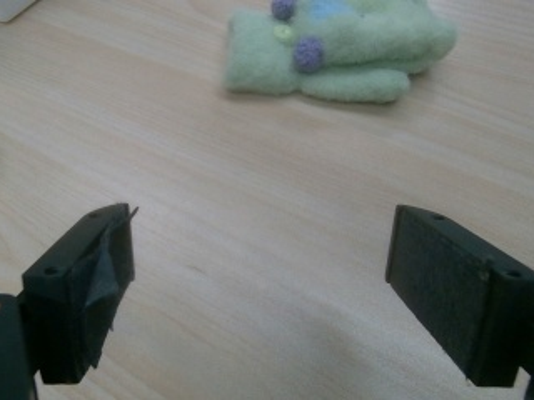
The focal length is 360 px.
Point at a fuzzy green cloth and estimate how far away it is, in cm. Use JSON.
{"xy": [334, 49], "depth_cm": 17.3}
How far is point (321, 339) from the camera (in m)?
0.13
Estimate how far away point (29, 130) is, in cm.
18.7
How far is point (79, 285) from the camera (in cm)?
6.6
